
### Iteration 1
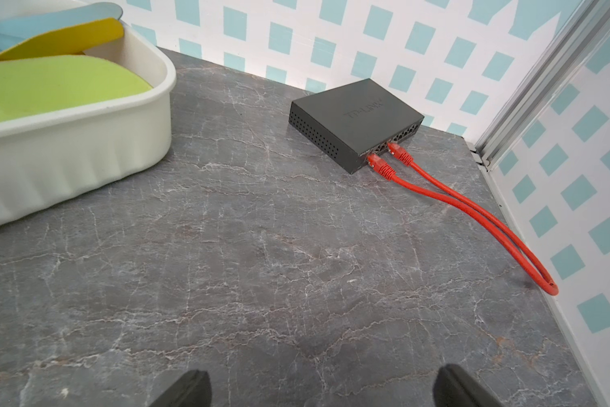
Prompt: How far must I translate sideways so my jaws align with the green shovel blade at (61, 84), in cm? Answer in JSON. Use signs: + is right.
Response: {"right_cm": -18}


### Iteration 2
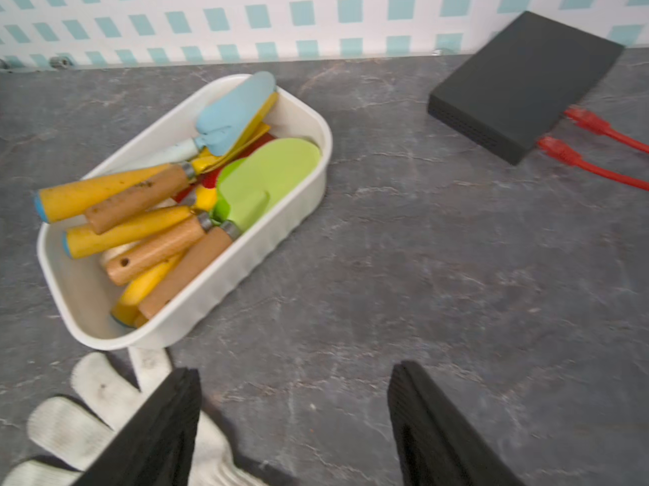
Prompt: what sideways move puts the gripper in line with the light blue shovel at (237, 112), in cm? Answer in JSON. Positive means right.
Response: {"right_cm": -6}


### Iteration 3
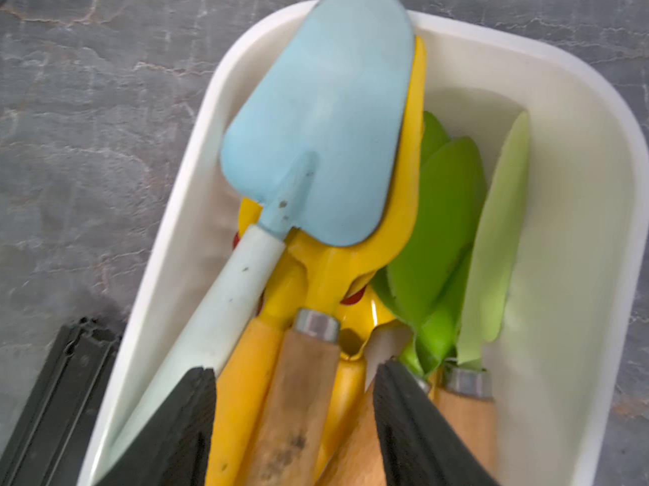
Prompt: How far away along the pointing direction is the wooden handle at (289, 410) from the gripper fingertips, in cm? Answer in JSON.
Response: {"value_cm": 1}

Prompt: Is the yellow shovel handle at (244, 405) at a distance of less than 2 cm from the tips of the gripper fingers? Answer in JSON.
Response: {"value": false}

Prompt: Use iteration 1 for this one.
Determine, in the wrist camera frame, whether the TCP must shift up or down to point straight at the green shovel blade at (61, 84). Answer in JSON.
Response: {"value": "up"}

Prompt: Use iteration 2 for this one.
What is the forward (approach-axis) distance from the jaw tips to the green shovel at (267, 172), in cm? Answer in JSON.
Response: {"value_cm": 21}

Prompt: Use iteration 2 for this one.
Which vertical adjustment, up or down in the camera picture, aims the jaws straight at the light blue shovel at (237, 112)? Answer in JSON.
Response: {"value": "up"}

